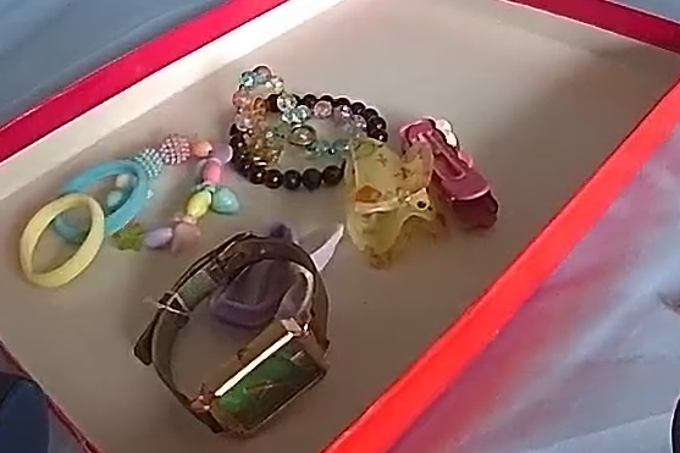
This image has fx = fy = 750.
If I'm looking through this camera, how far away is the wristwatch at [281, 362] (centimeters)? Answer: 19 centimeters or so.
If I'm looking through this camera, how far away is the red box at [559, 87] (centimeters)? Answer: 32 centimeters or so.
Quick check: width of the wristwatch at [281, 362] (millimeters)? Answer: That'd be about 58 millimeters.
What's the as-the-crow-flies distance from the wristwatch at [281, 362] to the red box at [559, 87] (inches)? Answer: Straight line: 8 inches.
